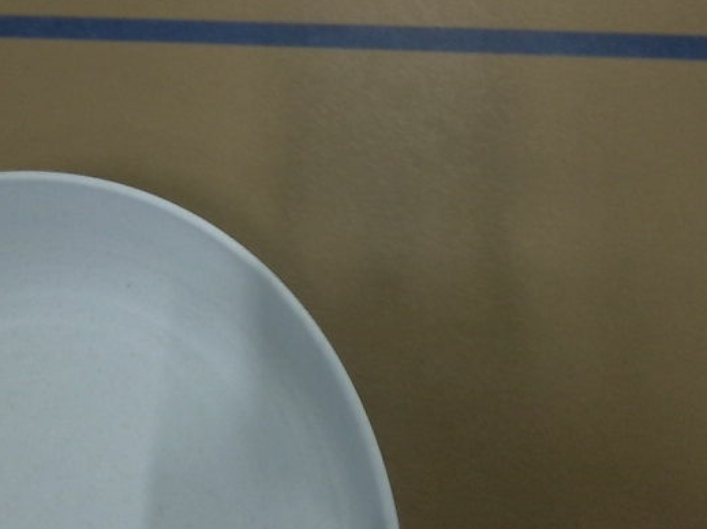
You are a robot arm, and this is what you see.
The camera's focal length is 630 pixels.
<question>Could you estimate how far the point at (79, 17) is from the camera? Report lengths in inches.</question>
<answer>About 9.3 inches.</answer>
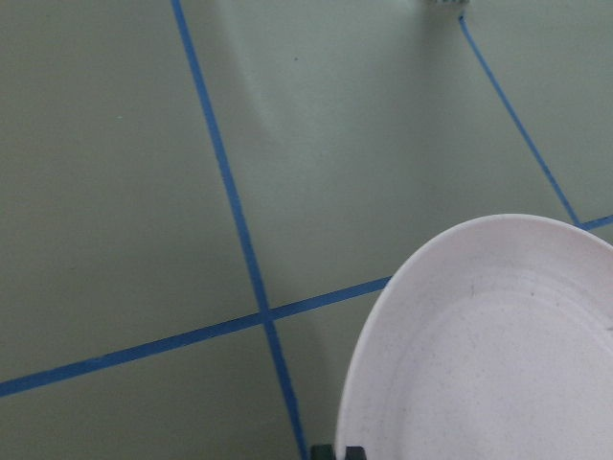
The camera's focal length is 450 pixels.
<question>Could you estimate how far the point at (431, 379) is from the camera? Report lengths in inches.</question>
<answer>About 8.1 inches.</answer>
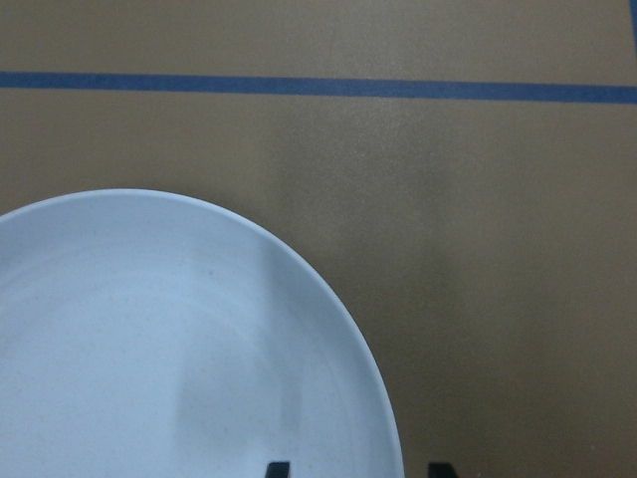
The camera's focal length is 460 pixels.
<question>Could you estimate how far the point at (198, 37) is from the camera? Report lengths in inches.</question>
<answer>About 9.8 inches.</answer>
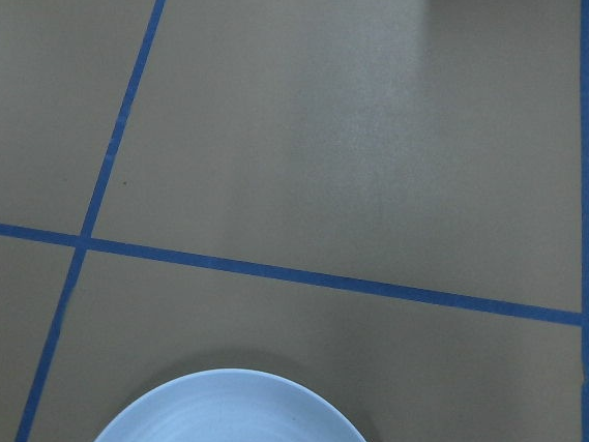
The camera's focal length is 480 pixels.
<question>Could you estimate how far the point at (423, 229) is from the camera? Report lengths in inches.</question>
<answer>About 15.2 inches.</answer>
